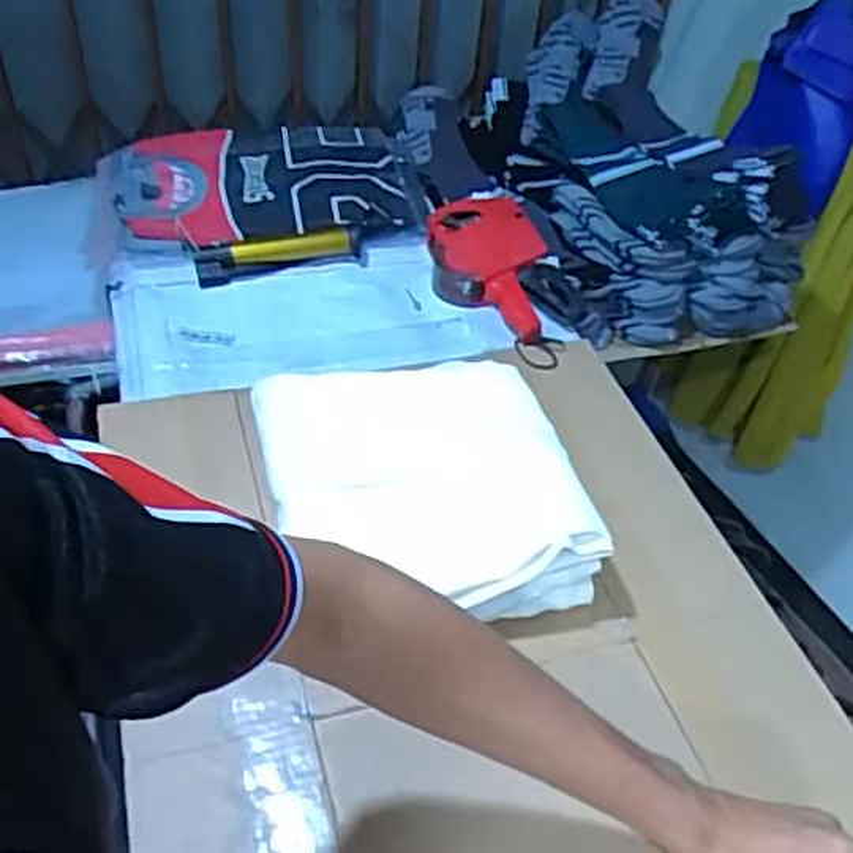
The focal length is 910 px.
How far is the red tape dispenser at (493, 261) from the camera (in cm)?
105.5
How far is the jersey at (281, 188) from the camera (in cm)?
114.4
